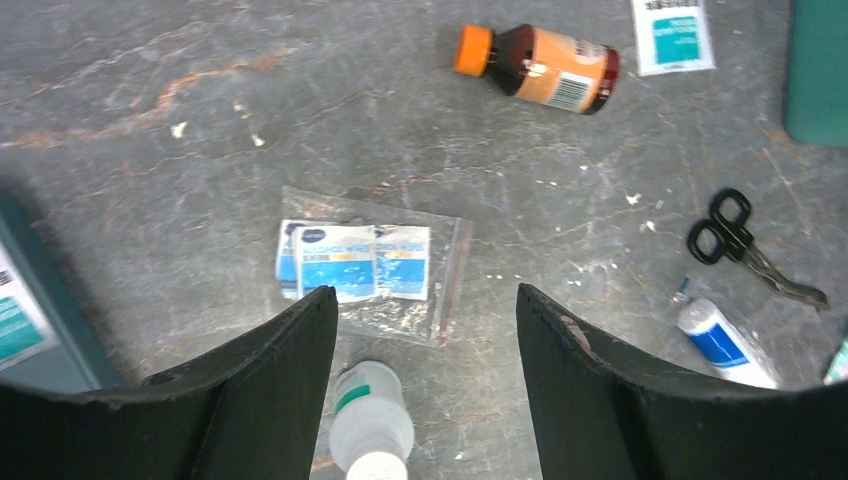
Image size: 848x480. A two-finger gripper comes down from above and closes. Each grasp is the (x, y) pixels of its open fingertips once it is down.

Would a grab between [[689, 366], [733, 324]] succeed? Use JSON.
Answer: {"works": true}

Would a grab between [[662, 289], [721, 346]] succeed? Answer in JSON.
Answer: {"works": false, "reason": "finger_hits_object"}

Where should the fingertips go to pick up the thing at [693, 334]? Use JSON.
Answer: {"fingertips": [[678, 376], [738, 307]]}

